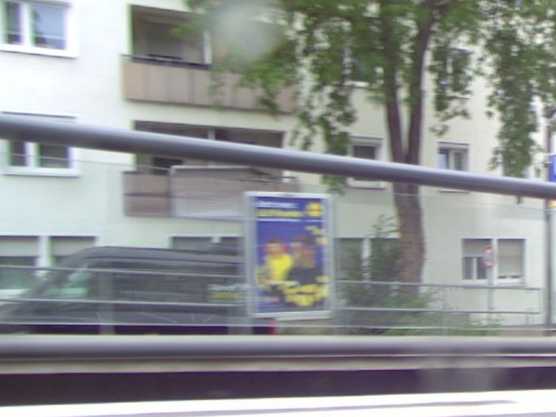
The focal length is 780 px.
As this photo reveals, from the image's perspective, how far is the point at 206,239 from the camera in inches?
853

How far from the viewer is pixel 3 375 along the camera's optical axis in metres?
10.1

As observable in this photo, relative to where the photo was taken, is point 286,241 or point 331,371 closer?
point 331,371

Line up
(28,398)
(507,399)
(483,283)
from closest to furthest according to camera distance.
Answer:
(507,399)
(28,398)
(483,283)

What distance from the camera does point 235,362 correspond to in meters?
10.2

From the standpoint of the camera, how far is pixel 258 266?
12.4m

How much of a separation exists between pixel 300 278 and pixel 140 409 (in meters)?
9.19

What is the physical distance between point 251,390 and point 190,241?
1094cm

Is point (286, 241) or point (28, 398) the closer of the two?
point (28, 398)

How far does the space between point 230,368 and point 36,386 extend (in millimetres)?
2328

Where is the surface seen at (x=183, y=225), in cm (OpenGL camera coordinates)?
(-233, -47, -2141)

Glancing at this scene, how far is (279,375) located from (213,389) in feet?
3.03

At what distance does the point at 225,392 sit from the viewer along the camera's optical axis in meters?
10.8

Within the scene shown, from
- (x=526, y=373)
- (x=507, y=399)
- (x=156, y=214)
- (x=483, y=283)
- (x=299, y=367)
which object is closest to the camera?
(x=507, y=399)

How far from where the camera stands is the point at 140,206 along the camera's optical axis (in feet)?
69.1

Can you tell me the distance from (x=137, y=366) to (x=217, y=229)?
1174 cm

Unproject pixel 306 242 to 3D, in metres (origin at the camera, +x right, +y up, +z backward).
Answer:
(0.47, -0.52, -12.65)

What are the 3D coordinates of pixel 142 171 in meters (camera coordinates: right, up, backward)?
(-3.48, 0.87, -22.60)

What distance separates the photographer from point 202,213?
21543 mm

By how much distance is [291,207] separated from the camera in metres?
12.6

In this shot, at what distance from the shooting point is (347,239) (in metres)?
22.7

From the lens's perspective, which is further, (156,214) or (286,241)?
(156,214)

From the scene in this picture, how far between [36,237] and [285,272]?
32.3 ft
